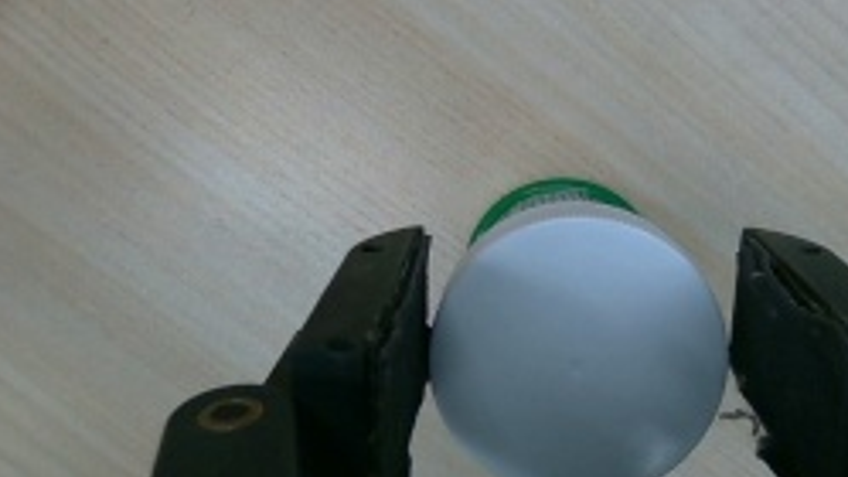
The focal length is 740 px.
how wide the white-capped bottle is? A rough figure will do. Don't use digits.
three centimetres
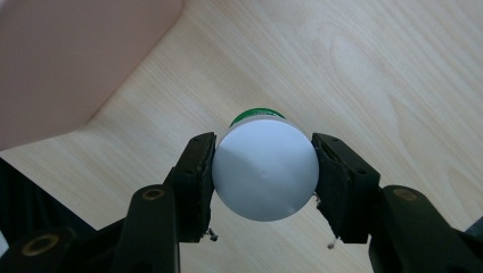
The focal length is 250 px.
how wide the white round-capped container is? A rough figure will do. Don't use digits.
four centimetres
